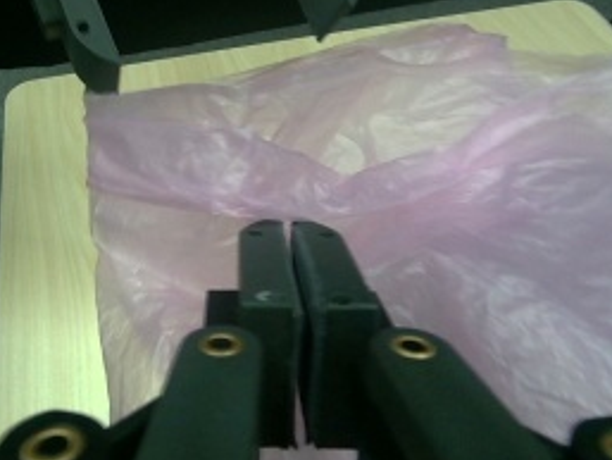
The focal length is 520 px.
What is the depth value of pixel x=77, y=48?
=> 0.119m
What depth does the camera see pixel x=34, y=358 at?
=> 0.318m
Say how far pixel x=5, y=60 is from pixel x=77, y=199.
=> 1.009m
